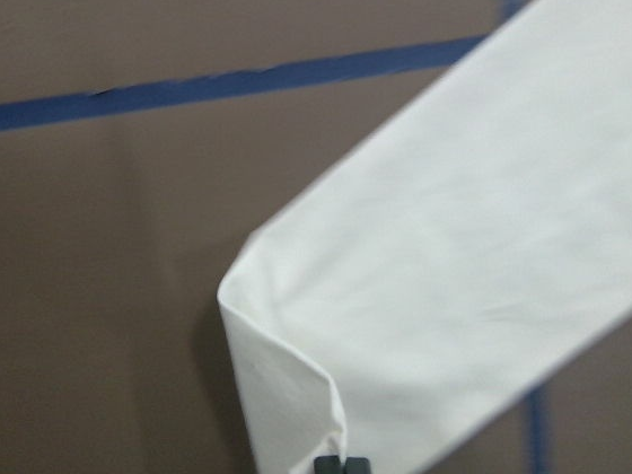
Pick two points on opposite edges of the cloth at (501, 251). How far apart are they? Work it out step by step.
Actual span: about 13.2 cm
Endpoints: (393, 118), (581, 350)
Span in the image = sqrt((581 - 393)^2 + (350 - 118)^2) = 299 px
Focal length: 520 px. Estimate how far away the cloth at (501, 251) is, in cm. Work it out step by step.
Depth = focal length * actual span / span in the image = 520 * 13.2 / 299 = 23.0 cm
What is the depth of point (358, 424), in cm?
22.1
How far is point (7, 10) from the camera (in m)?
0.194
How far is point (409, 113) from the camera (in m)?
0.214
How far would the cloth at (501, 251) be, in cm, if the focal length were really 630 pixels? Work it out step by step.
Depth = focal length * actual span / span in the image = 630 * 13.2 / 299 = 27.8 cm
